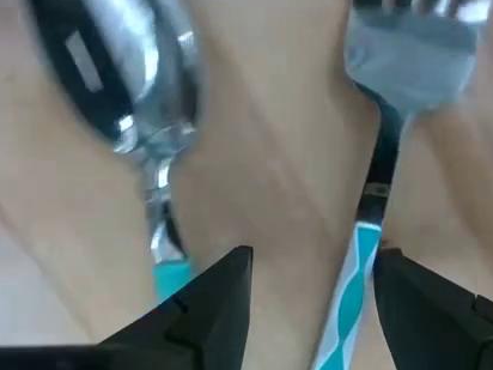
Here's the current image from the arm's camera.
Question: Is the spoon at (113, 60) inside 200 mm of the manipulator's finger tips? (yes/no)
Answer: yes

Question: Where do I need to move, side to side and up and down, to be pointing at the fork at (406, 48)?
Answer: Move 16 mm right and 58 mm up to align with the fork at (406, 48).

